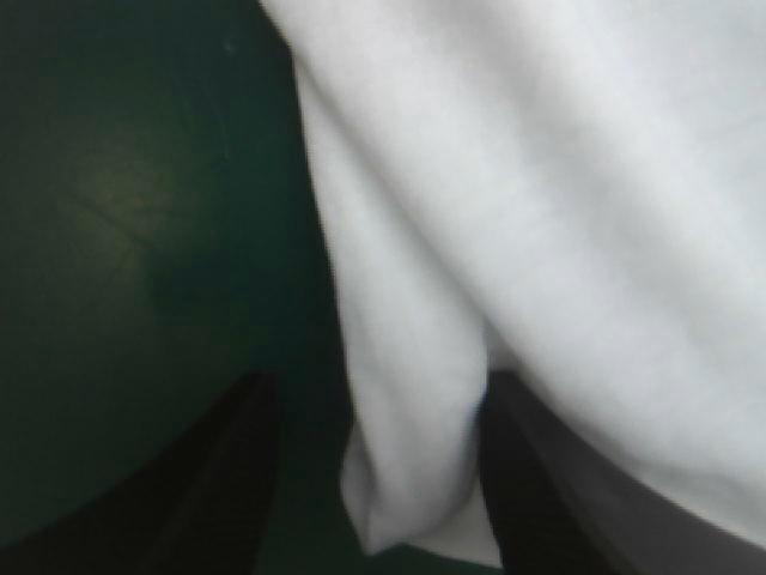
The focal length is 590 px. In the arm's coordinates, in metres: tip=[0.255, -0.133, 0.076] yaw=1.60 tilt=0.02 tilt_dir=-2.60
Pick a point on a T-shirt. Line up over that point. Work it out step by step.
T-shirt: at (539, 216)
Where the gripper would land: (386, 413)
Error right in the image ≈ 0.025 m
Error up in the image ≈ 0.043 m
Image right, in the arm's axes = (cos(yaw), sin(yaw)) = (cos(1.60), sin(1.60)) = (-0.029, 1.000)
Image up, in the arm's axes = (-sin(yaw), cos(yaw)) = (-1.000, -0.029)
Move = error right × image right + error up × image up = 0.025 × (-0.029, 1.000) + 0.043 × (-1.000, -0.029) = (-0.044, 0.024) m
Goal = tip + move = (0.255, -0.133) + (-0.044, 0.024) = (0.211, -0.109) m
Length of the move = √((-0.044)² + 0.024²) = 0.050 m
Lined up already (within 0.02 m)? 0.050 ≥ 0.02, so no
